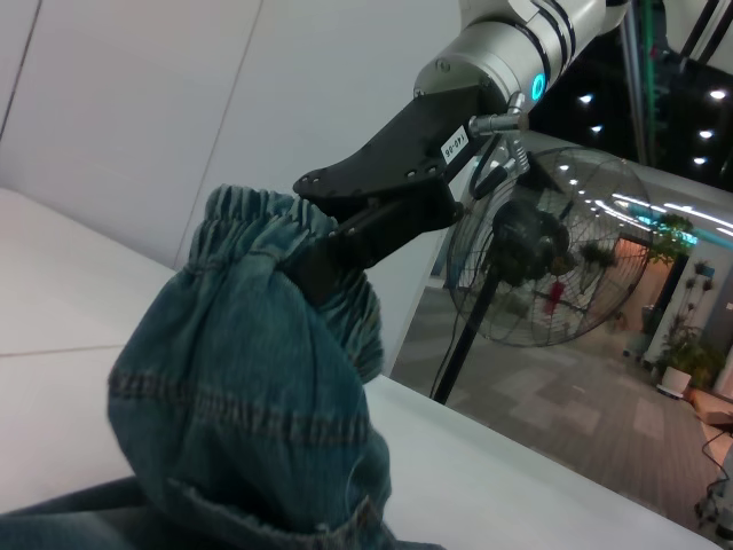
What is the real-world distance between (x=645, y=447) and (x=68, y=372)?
3.866 meters

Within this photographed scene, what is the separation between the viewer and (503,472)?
721mm

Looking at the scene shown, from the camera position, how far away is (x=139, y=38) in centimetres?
107.3

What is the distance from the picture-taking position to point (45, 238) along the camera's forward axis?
96.6 cm

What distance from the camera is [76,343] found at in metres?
0.632

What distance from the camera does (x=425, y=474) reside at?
25.03 inches

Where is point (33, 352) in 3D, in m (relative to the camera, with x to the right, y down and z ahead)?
(-0.268, 0.060, 0.581)

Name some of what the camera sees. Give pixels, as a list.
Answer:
- shorts [265, 235]

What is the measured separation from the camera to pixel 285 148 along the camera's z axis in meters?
1.006

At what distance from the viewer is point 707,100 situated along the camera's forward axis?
16.366ft

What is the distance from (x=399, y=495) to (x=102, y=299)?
0.417 metres

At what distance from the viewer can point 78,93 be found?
3.637 feet

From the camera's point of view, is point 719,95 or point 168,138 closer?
point 168,138

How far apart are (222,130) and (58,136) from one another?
29.1 cm

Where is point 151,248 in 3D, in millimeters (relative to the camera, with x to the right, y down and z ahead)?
(-322, -48, 1088)

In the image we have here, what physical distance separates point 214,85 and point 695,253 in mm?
4873

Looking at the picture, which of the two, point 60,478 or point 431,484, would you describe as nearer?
point 60,478

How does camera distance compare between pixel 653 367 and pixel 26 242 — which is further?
pixel 653 367
